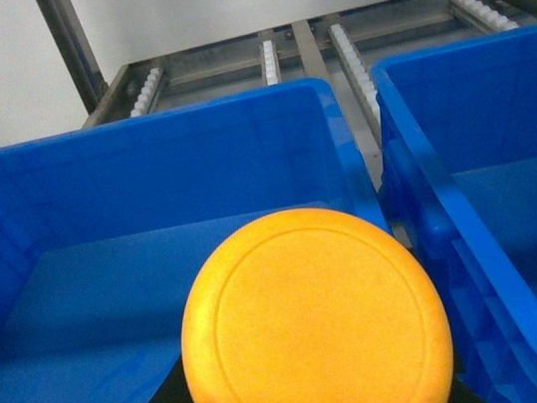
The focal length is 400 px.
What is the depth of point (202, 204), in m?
0.49
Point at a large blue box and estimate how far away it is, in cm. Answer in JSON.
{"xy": [473, 110], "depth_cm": 41.5}
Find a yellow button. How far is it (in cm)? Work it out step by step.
Pixel: (317, 333)
Opposite edges: (184, 321), (446, 321)
Span in pixels = 446 - 184 = 262 px
True span ≈ 4.5 cm
Distance = focal length × true span / span in pixels = 400 × 4.5 / 262 = 6.9 cm
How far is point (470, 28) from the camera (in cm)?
90.9
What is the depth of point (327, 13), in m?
1.00
